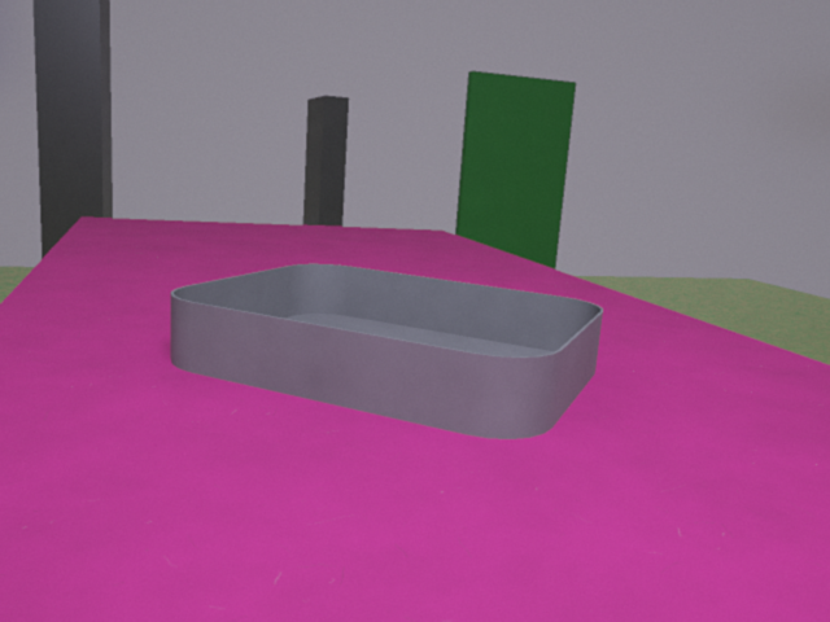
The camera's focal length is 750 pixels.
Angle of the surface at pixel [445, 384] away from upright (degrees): 0
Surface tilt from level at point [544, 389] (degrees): 89
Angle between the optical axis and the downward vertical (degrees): 78
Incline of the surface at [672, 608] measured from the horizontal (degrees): 0
